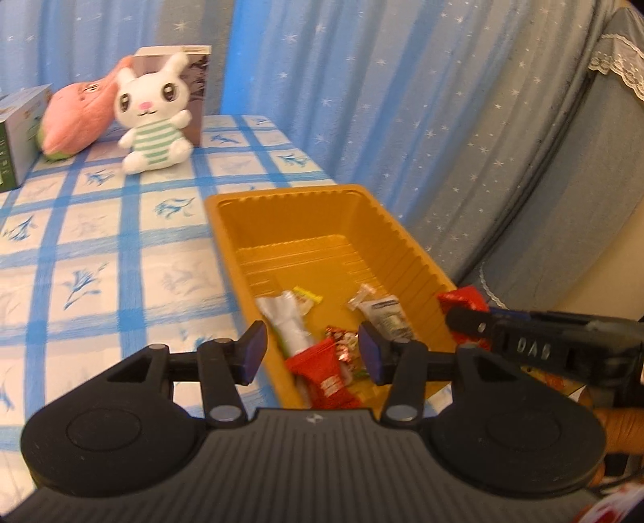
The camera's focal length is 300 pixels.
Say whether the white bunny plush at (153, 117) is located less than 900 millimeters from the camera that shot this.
yes

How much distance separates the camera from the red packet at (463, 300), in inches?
8.0 inches

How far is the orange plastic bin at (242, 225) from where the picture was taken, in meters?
0.338 meters

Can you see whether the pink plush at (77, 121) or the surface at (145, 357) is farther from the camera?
the pink plush at (77, 121)

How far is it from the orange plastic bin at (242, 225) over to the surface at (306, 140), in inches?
20.9 inches

